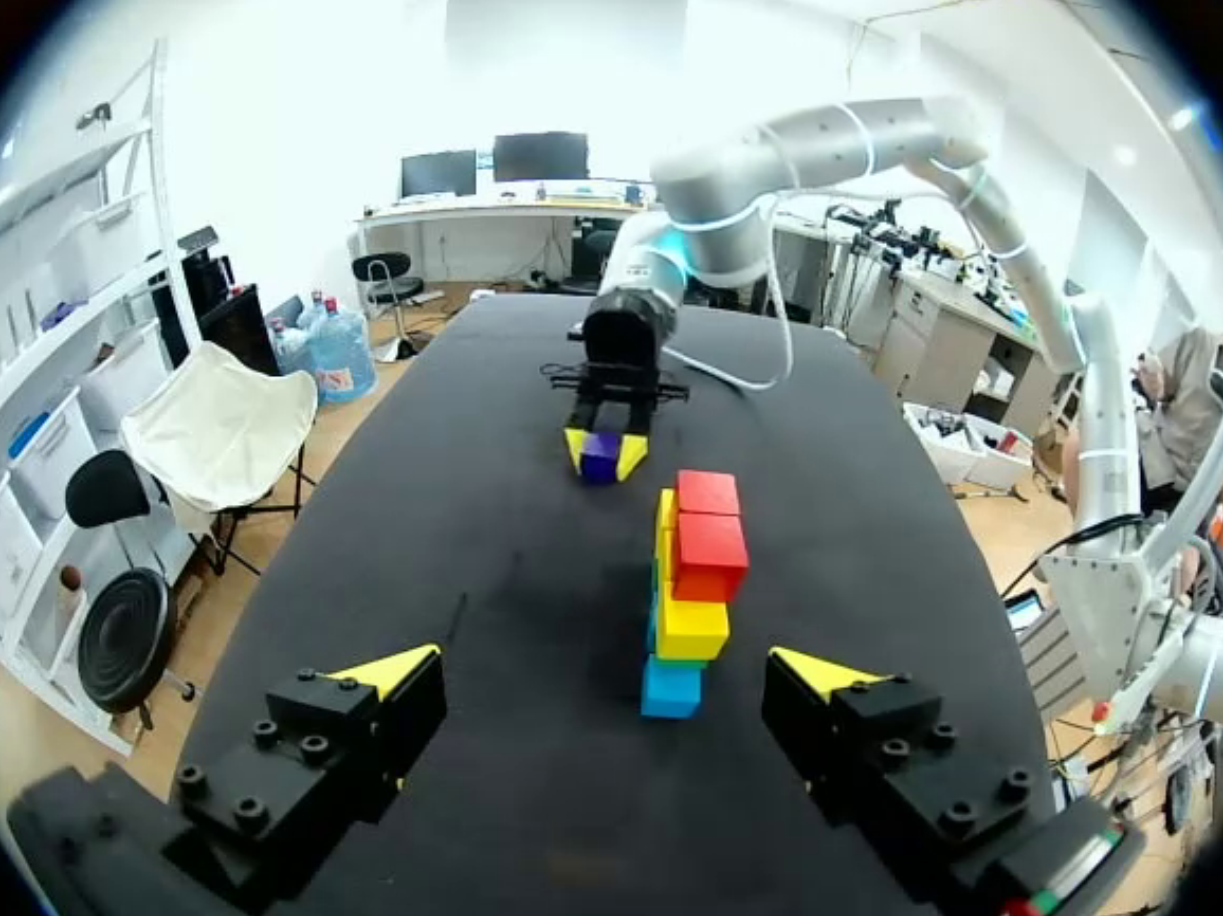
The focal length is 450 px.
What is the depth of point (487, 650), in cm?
27.5
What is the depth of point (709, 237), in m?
0.379
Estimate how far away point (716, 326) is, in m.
0.683
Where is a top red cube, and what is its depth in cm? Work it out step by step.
Location: (701, 491)
Endpoints: (677, 491), (735, 494)
Size in the image = √((735 − 677)² + (494 − 491)²) = 58 px
True size ≈ 3.0 cm
Depth = focal length × true size / size in the image = 450 × 3.0 / 58 = 23.3 cm
